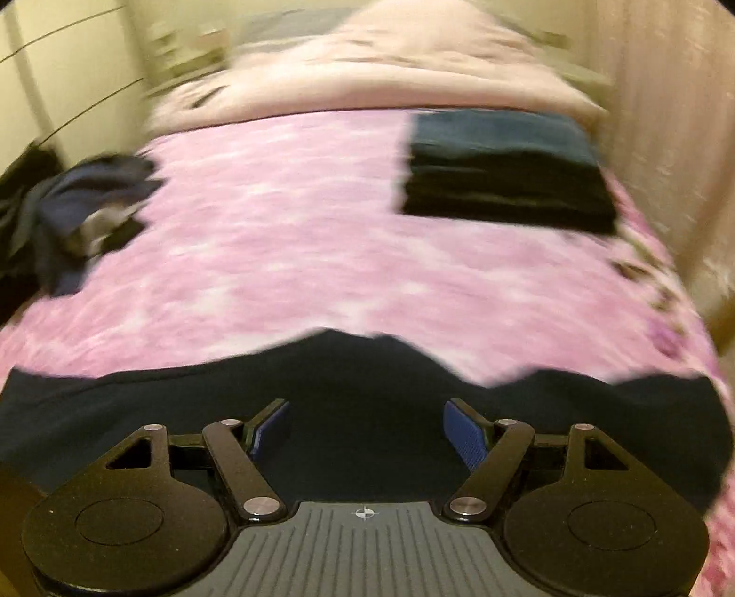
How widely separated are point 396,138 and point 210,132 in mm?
659

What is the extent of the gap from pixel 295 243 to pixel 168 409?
11.51 inches

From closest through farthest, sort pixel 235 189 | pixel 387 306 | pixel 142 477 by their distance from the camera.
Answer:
pixel 142 477
pixel 387 306
pixel 235 189

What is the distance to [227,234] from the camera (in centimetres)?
55.7

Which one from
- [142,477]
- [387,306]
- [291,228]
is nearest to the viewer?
[142,477]

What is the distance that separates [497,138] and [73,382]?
2.345 ft

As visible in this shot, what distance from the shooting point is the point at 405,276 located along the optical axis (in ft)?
1.42

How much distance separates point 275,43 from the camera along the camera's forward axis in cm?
141.7

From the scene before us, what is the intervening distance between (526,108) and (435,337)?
2.671 ft

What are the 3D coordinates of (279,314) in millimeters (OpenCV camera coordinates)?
(-106, 19, 415)

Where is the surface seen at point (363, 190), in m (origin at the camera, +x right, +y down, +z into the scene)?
(-0.006, -0.186, 0.592)

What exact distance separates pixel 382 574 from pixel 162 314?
499 millimetres

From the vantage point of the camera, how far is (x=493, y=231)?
0.47 meters

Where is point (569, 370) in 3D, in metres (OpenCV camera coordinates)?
(0.198, 0.067, 0.301)

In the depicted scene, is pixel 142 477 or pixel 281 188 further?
pixel 281 188

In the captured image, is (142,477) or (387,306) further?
(387,306)

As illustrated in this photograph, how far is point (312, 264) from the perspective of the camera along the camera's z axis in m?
0.47

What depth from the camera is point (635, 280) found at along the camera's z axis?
1.211 feet

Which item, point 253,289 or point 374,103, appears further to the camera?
point 374,103

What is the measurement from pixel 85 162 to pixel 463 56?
1.14m

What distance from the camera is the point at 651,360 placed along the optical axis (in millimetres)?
288

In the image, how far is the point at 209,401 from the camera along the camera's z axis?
0.33 meters

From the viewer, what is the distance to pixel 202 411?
321 millimetres
